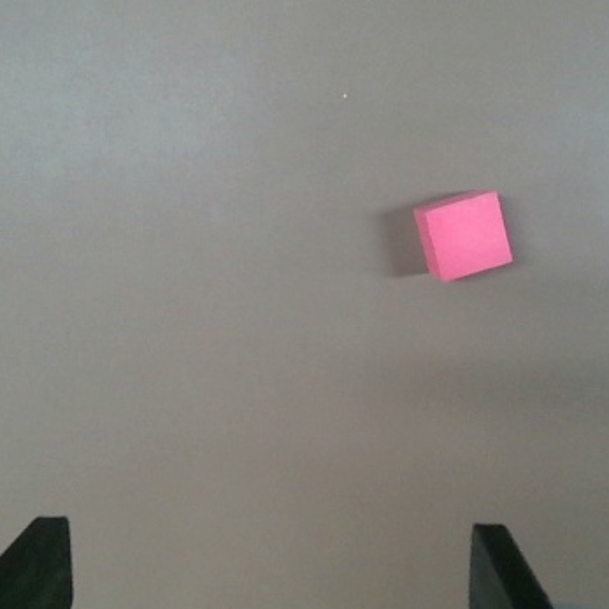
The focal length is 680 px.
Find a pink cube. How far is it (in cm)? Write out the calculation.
Pixel: (462, 230)
Endpoints: (424, 245), (504, 225)
Size in the image = √((504 - 424)² + (245 - 225)²) = 82 px
Physical size ≈ 6.5 cm
Distance = focal length · physical size / size in the image = 680 · 6.5 / 82 = 53.9 cm
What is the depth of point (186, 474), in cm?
64.2
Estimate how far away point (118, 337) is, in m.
0.620
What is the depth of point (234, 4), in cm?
56.9
